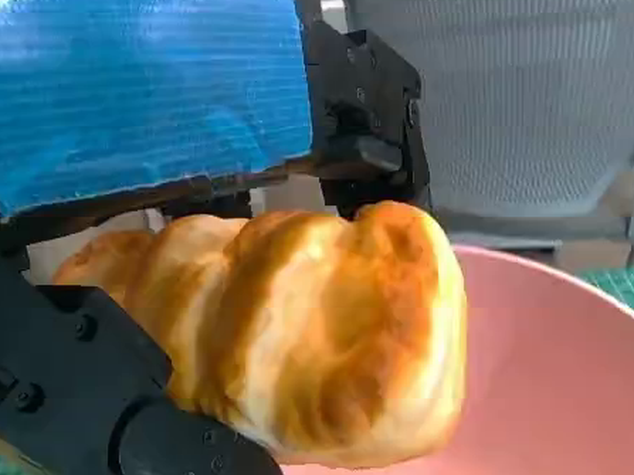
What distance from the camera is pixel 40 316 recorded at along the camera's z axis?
0.246 ft

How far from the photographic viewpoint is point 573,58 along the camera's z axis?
765 mm

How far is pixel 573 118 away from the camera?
2.706 feet

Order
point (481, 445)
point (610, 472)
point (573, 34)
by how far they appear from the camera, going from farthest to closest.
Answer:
1. point (573, 34)
2. point (481, 445)
3. point (610, 472)

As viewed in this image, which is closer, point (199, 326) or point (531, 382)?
point (199, 326)

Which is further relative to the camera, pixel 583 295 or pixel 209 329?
pixel 583 295

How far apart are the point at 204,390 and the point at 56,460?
0.122 ft

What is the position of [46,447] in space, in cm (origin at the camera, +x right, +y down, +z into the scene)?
(-3.8, 2.9, 7.4)

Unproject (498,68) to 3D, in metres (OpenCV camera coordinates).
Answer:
(0.256, -0.238, 0.804)

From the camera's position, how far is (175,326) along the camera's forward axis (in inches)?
4.44

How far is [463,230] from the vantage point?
3.257 ft

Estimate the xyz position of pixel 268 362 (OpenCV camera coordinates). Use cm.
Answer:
(-1.0, 2.5, 10.9)

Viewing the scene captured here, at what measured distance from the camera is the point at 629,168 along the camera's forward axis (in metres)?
0.886

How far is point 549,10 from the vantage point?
735mm

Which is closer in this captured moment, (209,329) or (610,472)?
(209,329)

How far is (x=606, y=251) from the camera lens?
120.6 cm

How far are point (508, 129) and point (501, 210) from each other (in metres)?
0.153

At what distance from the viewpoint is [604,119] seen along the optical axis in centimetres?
82.0

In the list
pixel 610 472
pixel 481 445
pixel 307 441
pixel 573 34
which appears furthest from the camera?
pixel 573 34

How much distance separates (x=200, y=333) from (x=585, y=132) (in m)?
0.855

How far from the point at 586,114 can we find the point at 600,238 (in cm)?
26.9

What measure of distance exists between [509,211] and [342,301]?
2.933ft

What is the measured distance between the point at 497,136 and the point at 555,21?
0.182 metres
